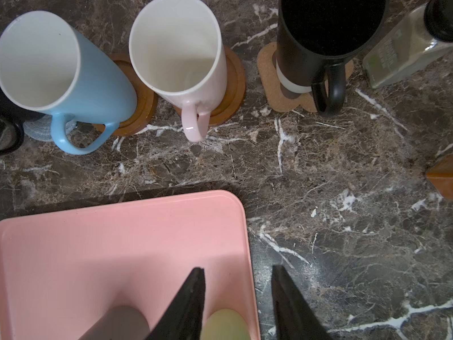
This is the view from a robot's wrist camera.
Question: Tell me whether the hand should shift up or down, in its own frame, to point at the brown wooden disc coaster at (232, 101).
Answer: up

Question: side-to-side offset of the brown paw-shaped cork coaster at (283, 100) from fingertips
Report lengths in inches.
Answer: 2.5 in right

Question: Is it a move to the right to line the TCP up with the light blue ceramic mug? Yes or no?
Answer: no

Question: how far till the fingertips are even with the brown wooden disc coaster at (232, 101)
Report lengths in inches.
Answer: about 8.2 in

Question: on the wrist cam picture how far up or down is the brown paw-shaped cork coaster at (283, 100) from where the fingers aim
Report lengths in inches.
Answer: 1.9 in up

